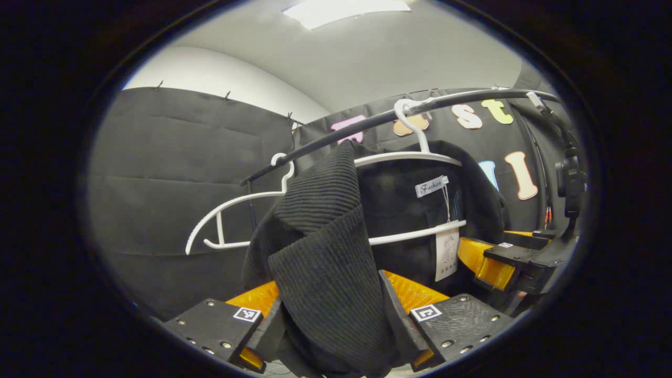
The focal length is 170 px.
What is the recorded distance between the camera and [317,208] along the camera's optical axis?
11.1 cm

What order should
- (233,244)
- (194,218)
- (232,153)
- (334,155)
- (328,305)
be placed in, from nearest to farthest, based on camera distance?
(328,305), (334,155), (233,244), (194,218), (232,153)

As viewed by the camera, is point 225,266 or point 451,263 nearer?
point 451,263

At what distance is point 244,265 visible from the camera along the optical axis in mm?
132

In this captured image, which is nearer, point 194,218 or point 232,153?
point 194,218

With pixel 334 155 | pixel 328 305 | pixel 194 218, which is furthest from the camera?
pixel 194 218

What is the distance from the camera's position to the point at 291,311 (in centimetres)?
7.9

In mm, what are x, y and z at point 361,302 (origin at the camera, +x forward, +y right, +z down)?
(87, 17, 83)

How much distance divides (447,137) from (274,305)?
3.612ft

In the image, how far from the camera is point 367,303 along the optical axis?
8.8 cm

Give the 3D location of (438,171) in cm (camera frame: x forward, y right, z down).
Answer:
(18.7, 13.2, -2.9)

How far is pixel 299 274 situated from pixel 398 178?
153mm

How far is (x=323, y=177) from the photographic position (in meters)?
0.128

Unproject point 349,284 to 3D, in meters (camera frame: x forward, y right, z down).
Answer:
(0.091, 0.009, 0.067)

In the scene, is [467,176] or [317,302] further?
[467,176]

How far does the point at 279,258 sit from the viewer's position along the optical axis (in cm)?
9.7

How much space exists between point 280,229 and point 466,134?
1.084 m

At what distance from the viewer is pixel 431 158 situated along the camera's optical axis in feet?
0.587

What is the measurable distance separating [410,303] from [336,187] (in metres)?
0.104

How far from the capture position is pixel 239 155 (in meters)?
0.892

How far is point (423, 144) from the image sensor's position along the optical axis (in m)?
0.180

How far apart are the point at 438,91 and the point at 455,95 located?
1150 mm

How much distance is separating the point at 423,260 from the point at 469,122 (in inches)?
41.36
